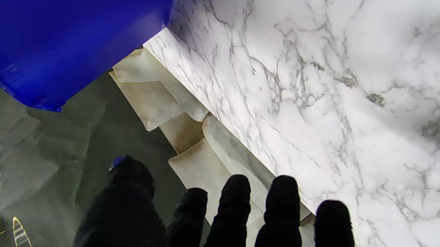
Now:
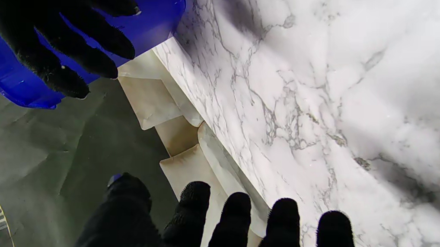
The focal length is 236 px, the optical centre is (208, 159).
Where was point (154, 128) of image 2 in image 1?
[158, 128]
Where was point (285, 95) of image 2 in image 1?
[286, 50]
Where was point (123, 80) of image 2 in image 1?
[123, 86]
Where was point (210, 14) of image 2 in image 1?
out of view
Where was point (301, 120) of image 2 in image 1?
[306, 72]
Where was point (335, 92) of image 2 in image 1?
[337, 27]
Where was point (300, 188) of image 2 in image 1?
[313, 152]
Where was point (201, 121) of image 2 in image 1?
[205, 115]
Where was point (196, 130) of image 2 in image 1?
[200, 125]
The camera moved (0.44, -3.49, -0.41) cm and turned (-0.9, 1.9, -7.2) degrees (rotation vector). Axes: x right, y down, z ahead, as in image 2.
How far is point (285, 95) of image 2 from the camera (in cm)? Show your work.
In image 1: (286, 50)
Lens distortion: small
Without the rotation = (286, 50) rotated by (0.9, -1.9, 7.2) degrees = (291, 57)
Shift in y = 57 − 95 = -38 px
Pixels from centre = 57 − 159 = -102 px
Depth = (focal length × move down − pixels from centre × move ahead) / shift = (236 × (-3.49) − (-102) × (-0.41)) / (-38) = (-823.64 − 41.82) / (-38) = -865.46 / (-38) = 22.8 cm
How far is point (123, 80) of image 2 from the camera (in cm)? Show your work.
In image 1: (123, 86)
Lens distortion: small
Without the rotation = (123, 86) rotated by (0.9, -1.9, 7.2) degrees = (124, 70)
Shift in y = 70 − 80 = -10 px
Pixels from centre = 70 − 159 = -89 px
Depth = (focal length × move down − pixels from centre × move ahead) / shift = (236 × (-3.49) − (-89) × (-0.41)) / (-10) = (-823.64 − 36.49) / (-10) = -860.13 / (-10) = 86.0 cm
